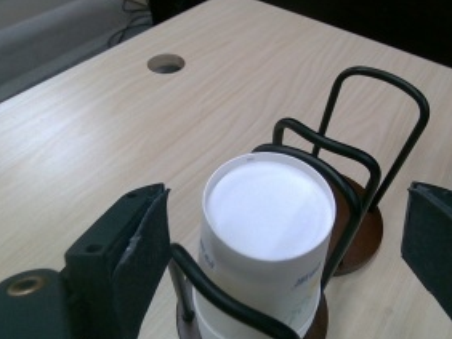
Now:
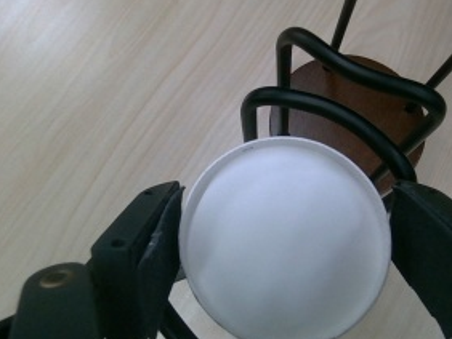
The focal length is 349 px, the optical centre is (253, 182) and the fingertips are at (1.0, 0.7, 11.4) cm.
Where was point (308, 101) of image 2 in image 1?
[295, 153]
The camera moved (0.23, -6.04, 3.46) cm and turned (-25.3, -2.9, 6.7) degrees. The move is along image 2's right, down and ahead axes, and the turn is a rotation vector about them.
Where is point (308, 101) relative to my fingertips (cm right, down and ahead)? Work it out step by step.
Match in image 1: (295, 153)
Lens distortion: small
Corrected for the turn = (295, 153) rotated by (25.3, 2.9, -6.7) degrees = (307, -28)
Parallax in y = -28 - 101 = -129 px
Pixels from centre = -28 - 182 = -210 px
Depth = (focal length · move down - pixels from centre · move ahead) / parallax = (349 · (-6.04) - (-210) · 3.46) / (-129) = (-2107.96 - (-726.6)) / (-129) = -1381.36 / (-129) = 10.7 cm
Right of the camera = (x - centre x) · depth / focal length = (308 - 253) · 10.7 / 349 = 1.7 cm
Down from the camera = (y - centre y) · depth / focal length = (101 - 182) · 10.7 / 349 = -2.5 cm
Offset = (right, down, depth) - fingertips = (1.7, -2.5, 10.7) - (1.0, 0.7, 11.4) = (0.7, -3.2, -0.7) cm
Would closing now pinch that exact spot? no
